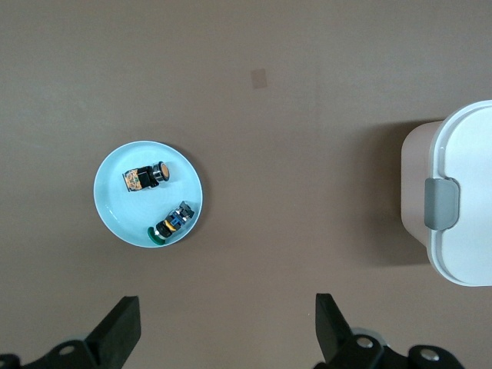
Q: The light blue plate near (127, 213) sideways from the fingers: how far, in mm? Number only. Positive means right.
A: -205
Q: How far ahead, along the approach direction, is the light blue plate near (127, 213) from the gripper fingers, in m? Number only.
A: 0.363
